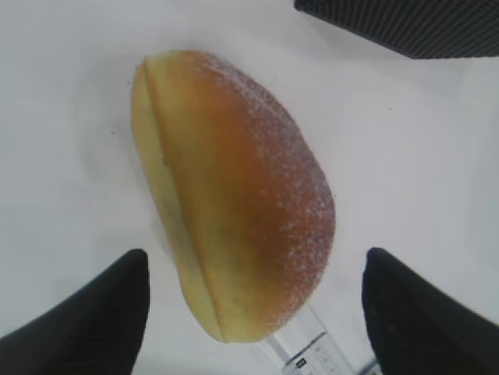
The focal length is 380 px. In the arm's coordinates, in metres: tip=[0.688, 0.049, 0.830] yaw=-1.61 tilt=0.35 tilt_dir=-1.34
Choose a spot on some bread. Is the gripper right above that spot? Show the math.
Bread: pixel (239, 189)
Spot straight below the gripper: (253, 270)
Offset right in the picture ≈ -0.004 m
Offset up in the picture ≈ 0.028 m
Picture right, in the arm's axes = (cos(yaw), sin(yaw)) = (cos(-1.61), sin(-1.61)) = (-0.039, -0.999)
Picture up, in the arm's axes = (-sin(yaw), cos(yaw)) = (0.999, -0.039)
Move = offset right × picture right + offset up × picture up = -0.004 × (-0.039, -0.999) + 0.028 × (0.999, -0.039) = (0.028, 0.003) m
New position = tip + move = (0.688, 0.049) + (0.028, 0.003) = (0.716, 0.052) m
Distance to move = √(0.028² + 0.003²) = 0.028 m
Lined up (within 0.02 m)? 0.028 ≥ 0.02, so no
